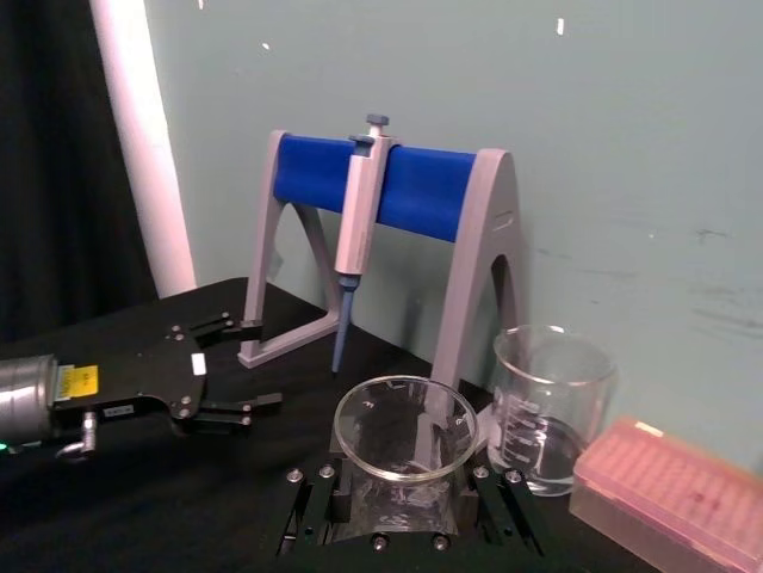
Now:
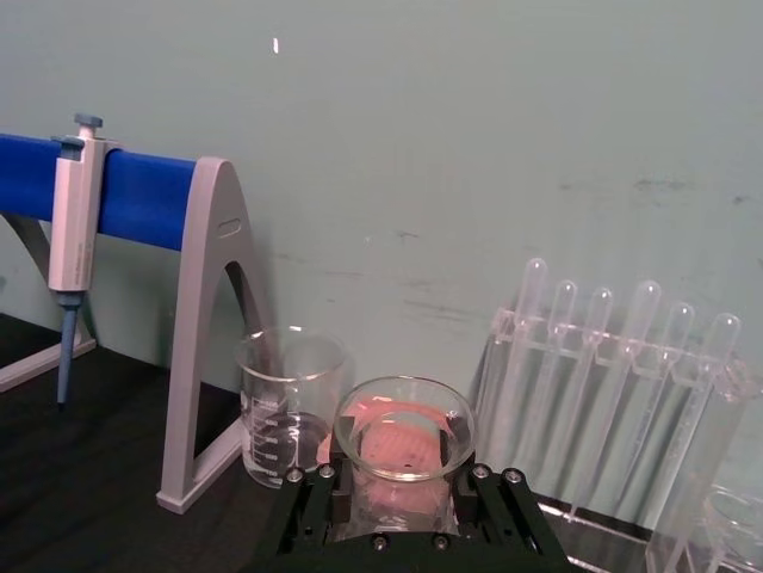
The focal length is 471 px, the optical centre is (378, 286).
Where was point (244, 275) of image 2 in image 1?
[509, 269]
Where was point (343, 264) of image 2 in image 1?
[617, 263]
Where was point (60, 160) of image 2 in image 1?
[353, 157]
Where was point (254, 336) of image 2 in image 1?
[510, 331]
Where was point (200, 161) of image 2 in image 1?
[481, 153]
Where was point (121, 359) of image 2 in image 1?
[370, 338]
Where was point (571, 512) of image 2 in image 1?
out of view
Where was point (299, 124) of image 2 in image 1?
[580, 110]
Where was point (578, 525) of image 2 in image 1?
out of view
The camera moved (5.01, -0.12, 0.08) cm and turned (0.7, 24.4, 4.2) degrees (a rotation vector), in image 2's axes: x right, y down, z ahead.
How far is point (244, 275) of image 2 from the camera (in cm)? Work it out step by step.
In image 1: (509, 269)
Lens distortion: small
Without the rotation = (509, 269) rotated by (-0.7, -24.4, -4.2) degrees = (303, 273)
Disparity in x = 303 - 244 = 59 px
Pixels from centre = 303 - 378 = -75 px
Depth = (focal length × move right - pixels from centre × move ahead) / disparity = (471 × 5.01 - (-75) × 0.08) / 59 = (2359.71 - (-6)) / 59 = 2365.71 / 59 = 40.1 cm
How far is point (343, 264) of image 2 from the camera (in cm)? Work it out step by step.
In image 1: (617, 263)
Lens distortion: small
Without the rotation = (617, 263) rotated by (-0.7, -24.4, -4.2) degrees = (397, 262)
Disparity in x = 397 - 343 = 54 px
Pixels from centre = 397 - 378 = 19 px
Depth = (focal length × move right - pixels from centre × move ahead) / disparity = (471 × 5.01 - 19 × 0.08) / 54 = (2359.71 - 1.52) / 54 = 2358.19 / 54 = 43.7 cm
